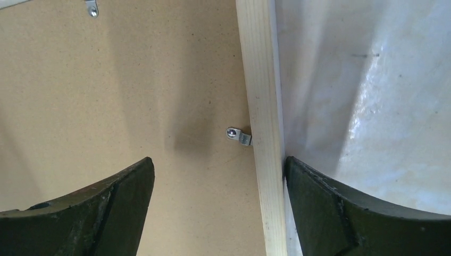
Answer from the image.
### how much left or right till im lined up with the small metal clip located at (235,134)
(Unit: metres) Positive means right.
0.011

